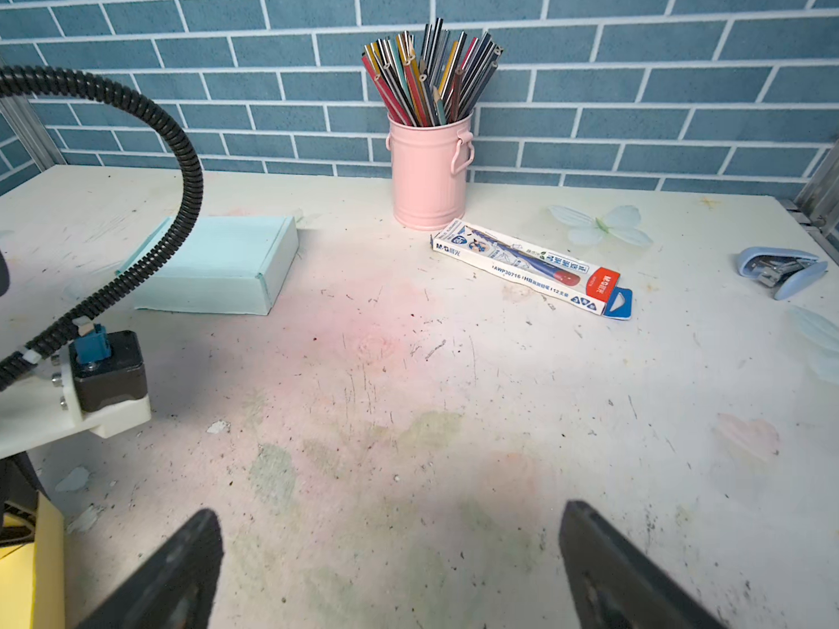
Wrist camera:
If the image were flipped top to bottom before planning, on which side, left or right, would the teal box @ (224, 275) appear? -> Left.
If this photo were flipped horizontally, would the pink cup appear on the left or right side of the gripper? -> Left.
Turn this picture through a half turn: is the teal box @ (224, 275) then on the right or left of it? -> Right.
